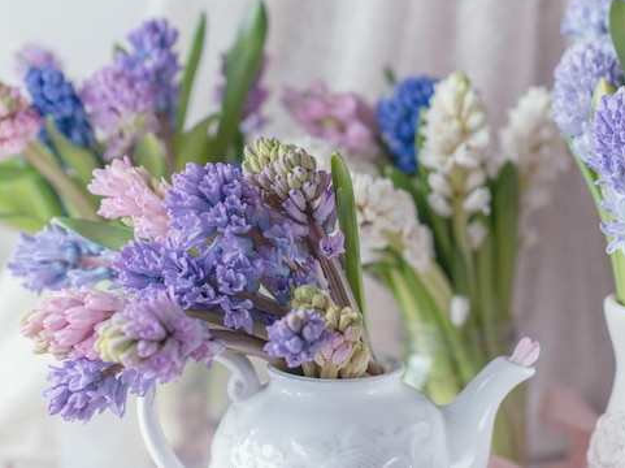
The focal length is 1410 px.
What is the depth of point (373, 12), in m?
1.23
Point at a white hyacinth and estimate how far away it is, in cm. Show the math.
Position in the image: (532, 150)
Edge pixels: (532, 87), (532, 242)
Apparent size = 242 - 87 = 155 px
Physical size ≈ 11.8 cm
Depth = focal length * physical size / apparent size = 1410 * 11.8 / 155 = 107.3 cm
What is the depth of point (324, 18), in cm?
129.0
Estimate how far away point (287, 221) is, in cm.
79.3
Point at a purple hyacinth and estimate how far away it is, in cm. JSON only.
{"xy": [624, 159], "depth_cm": 82.8}
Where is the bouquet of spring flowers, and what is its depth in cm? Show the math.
Position in the image: (443, 216)
Edge pixels: (404, 79), (502, 454)
Apparent size = sqrt((502 - 404)^2 + (454 - 79)^2) = 388 px
Physical size ≈ 29.3 cm
Depth = focal length * physical size / apparent size = 1410 * 29.3 / 388 = 106.5 cm
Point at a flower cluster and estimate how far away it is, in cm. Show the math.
Position in the image: (194, 278)
Edge pixels: (22, 320), (342, 245)
Apparent size = sqrt((342 - 22)^2 + (320 - 245)^2) = 329 px
Physical size ≈ 18.1 cm
Depth = focal length * physical size / apparent size = 1410 * 18.1 / 329 = 77.6 cm
